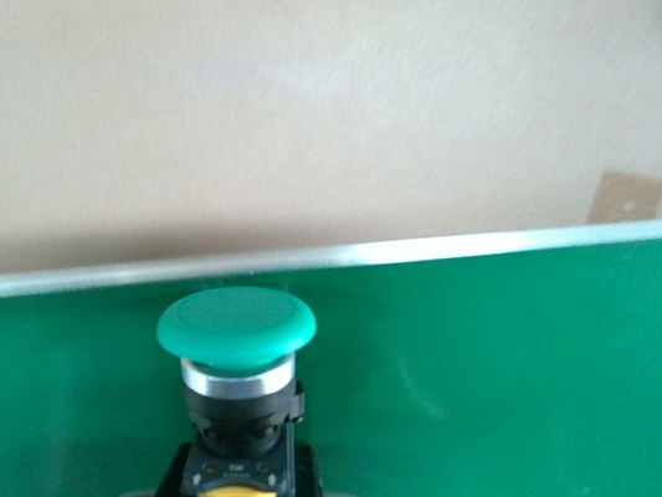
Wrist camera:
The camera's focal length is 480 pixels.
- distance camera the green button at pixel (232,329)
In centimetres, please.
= 11.0
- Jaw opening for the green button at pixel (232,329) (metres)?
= 0.037
